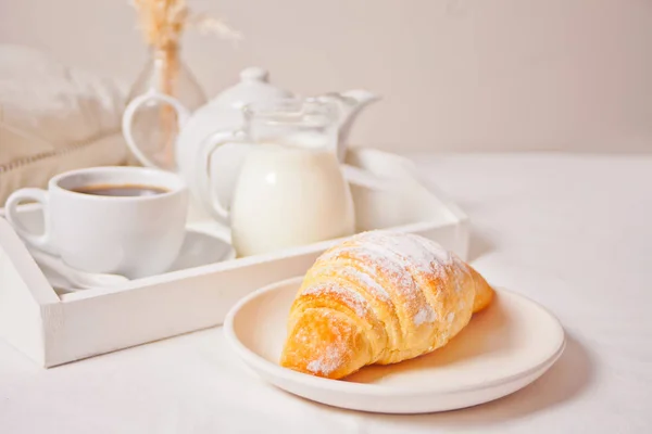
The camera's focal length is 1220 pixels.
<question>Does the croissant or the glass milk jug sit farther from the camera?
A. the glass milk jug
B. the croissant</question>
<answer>A</answer>
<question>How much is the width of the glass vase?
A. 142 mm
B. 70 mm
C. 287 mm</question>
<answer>B</answer>
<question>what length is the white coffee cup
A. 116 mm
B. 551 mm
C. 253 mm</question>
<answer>A</answer>
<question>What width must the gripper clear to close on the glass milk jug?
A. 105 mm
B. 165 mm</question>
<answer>A</answer>
